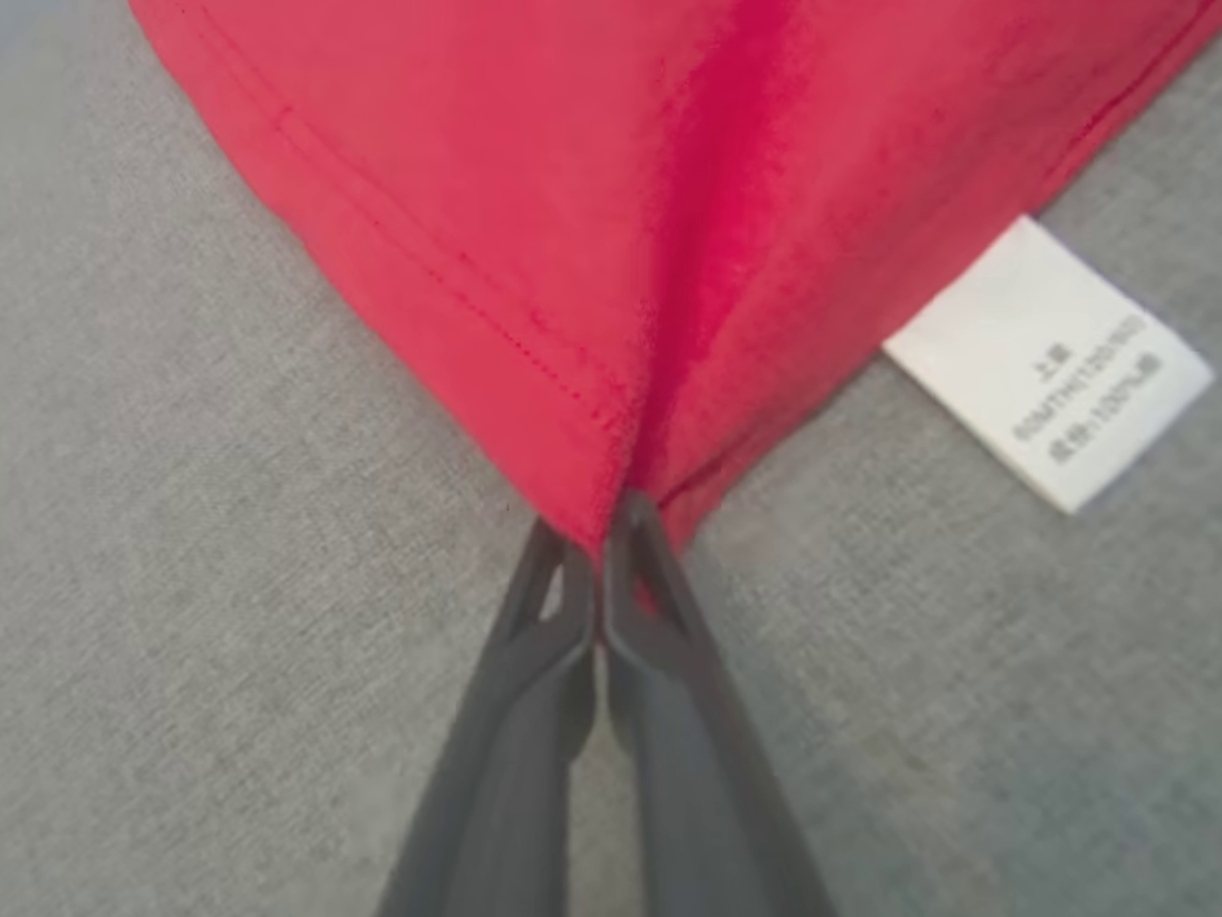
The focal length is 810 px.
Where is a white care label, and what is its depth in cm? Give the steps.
Position in the image: (1038, 354)
Opposite edges: (960, 277), (1144, 448)
Size in the image = sqrt((1144 - 960)^2 + (448 - 277)^2) = 251 px
Real size: about 3.2 cm
Distance = focal length * real size / size in the image = 810 * 3.2 / 251 = 10.3 cm
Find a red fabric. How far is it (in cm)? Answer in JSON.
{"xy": [715, 188], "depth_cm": 11.6}
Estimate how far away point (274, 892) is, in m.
0.11
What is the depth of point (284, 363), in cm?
14.7
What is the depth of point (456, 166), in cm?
13.9
